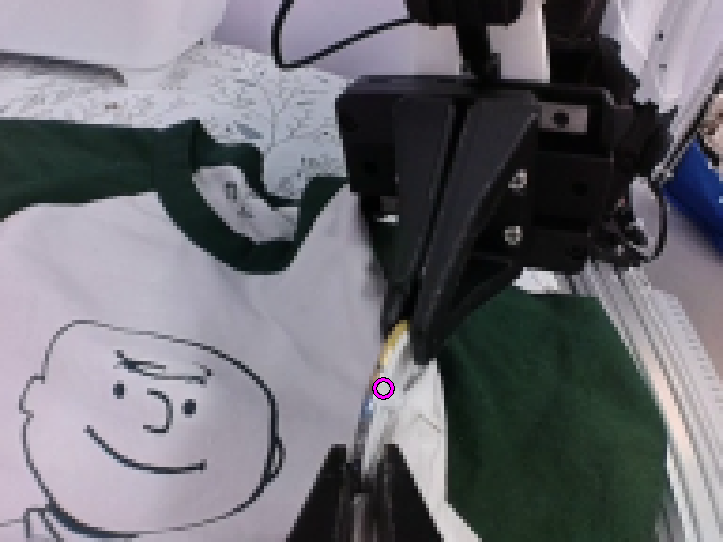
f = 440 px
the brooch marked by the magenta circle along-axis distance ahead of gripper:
0.6 centimetres
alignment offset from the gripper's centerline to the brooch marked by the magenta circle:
Right by 0.3 centimetres; up by 2.1 centimetres
